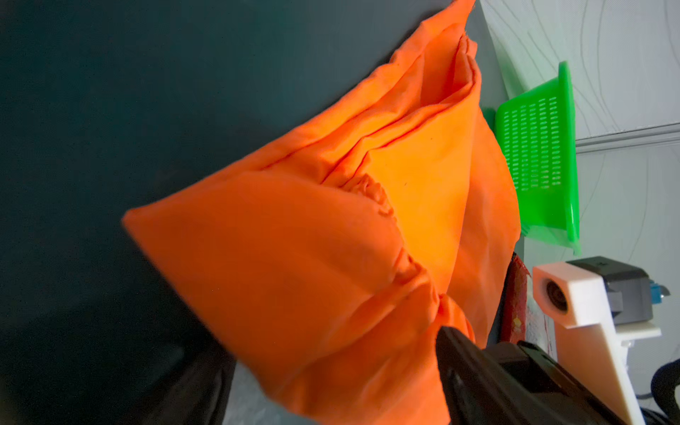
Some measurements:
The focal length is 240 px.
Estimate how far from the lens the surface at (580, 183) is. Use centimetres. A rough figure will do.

63 centimetres

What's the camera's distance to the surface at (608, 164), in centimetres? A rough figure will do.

60 centimetres

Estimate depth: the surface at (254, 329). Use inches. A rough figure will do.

3 inches

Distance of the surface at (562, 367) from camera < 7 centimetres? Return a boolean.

false

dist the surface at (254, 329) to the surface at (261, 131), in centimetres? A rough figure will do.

8 centimetres

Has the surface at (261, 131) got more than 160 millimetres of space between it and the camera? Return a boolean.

false

